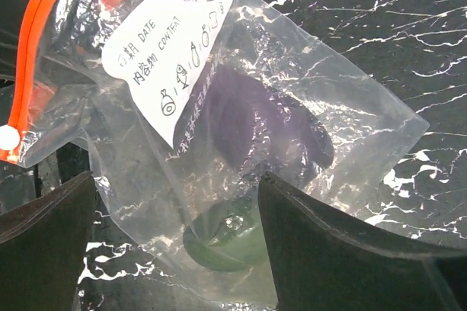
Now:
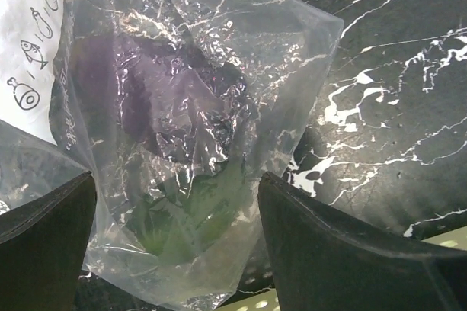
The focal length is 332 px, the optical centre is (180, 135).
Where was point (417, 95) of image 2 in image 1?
[465, 180]
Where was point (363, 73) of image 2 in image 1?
[422, 152]
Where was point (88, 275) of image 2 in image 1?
[136, 274]
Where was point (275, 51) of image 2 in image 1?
[351, 117]
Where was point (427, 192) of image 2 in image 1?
hidden
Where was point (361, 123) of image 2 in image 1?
[413, 192]
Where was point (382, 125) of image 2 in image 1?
[432, 197]
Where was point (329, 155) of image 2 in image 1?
[382, 212]
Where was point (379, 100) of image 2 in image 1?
[432, 176]
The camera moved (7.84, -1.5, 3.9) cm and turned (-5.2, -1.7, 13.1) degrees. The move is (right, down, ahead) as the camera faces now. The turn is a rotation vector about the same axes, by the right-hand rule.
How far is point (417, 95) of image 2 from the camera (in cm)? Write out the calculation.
Match in image 1: (465, 180)
Lens distortion: small
Without the rotation = (465, 180) rotated by (5.2, 1.7, -13.1) degrees = (482, 82)
Disparity in x = 482 - 417 = 65 px
Pixels from centre = 482 - 180 = 302 px
Depth = (focal length * move right - pixels from centre * move ahead) / disparity = (332 * 7.84 - 302 * 3.9) / 65 = (2602.88 - 1177.8) / 65 = 1425.08 / 65 = 21.9 cm
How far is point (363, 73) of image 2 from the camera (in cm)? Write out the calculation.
Match in image 1: (422, 152)
Lens distortion: small
Without the rotation = (422, 152) rotated by (5.2, 1.7, -13.1) degrees = (433, 64)
Disparity in x = 433 - 363 = 70 px
Pixels from centre = 433 - 180 = 253 px
Depth = (focal length * move right - pixels from centre * move ahead) / disparity = (332 * 7.84 - 253 * 3.9) / 70 = (2602.88 - 986.7) / 70 = 1616.18 / 70 = 23.1 cm
